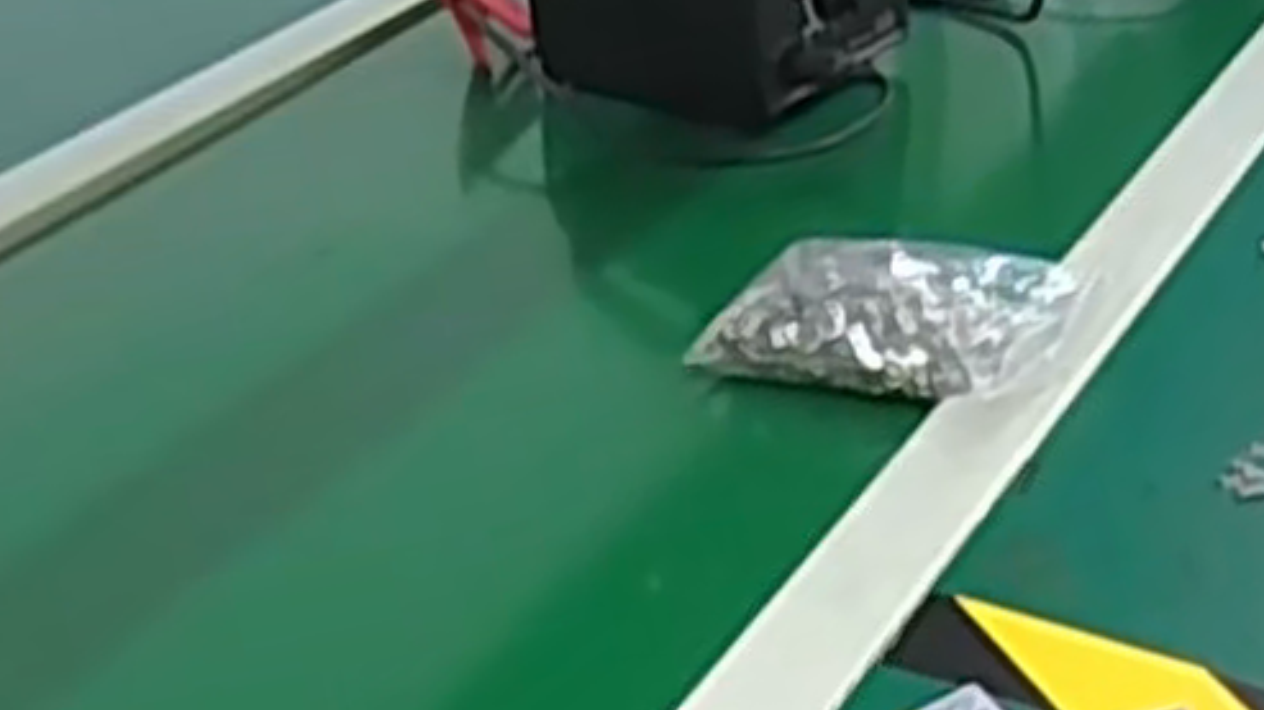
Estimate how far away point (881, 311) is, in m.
0.711
